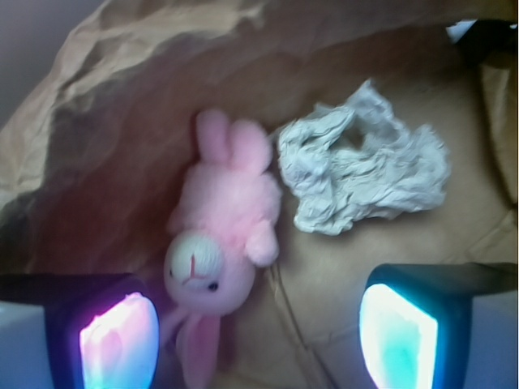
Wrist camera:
If you measured straight from the wrinkly white paper wad at (362, 171) to the small soft pink plush bunny at (220, 244) with a ruler, what would you get?
A: 3.8 inches
B: 2.3 inches
C: 6.2 inches
B
Measured side to side, is the wrinkly white paper wad larger than 1 inch?
A: Yes
B: No
A
